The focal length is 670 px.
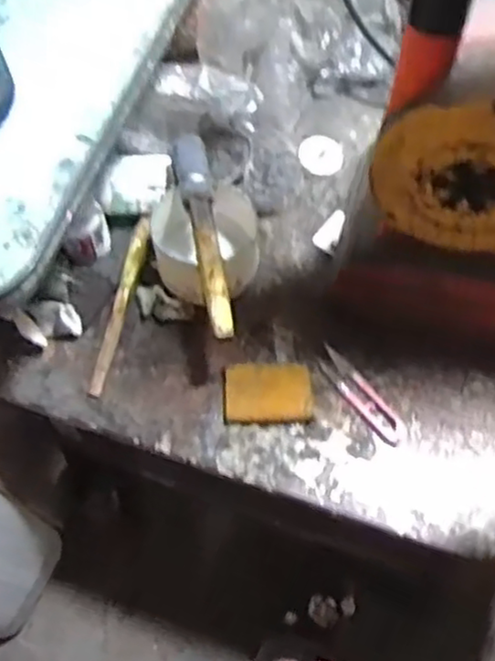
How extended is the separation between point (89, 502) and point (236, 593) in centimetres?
22.4

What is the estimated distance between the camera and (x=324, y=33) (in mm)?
671

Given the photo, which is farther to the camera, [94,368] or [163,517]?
[163,517]

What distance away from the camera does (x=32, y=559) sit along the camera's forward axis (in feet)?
2.52

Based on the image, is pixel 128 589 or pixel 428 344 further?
pixel 128 589

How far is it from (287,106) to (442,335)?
0.27 m

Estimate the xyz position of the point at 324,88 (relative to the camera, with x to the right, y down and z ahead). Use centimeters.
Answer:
(7.8, -24.1, 70.3)

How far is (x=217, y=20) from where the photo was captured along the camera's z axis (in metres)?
0.62

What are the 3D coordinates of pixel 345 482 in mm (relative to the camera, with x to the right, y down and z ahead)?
(79, 122, 530)

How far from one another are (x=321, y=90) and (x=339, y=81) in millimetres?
20

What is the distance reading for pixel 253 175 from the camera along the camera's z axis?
651 millimetres

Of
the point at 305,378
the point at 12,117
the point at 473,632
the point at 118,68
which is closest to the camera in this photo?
the point at 12,117

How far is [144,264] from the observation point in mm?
607

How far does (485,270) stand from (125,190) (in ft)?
1.02

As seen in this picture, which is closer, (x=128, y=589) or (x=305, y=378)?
(x=305, y=378)

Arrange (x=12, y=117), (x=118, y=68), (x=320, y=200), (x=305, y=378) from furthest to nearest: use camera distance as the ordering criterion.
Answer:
1. (x=320, y=200)
2. (x=305, y=378)
3. (x=118, y=68)
4. (x=12, y=117)

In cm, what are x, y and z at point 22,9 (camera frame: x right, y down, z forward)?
(-15.9, -22.5, 50.0)

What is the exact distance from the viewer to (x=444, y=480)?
52.7 centimetres

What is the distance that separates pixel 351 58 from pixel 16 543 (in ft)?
2.03

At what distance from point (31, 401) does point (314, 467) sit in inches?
9.57

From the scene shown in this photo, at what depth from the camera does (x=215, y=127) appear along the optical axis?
638mm

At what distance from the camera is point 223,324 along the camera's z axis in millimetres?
507

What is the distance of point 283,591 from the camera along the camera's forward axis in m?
0.85
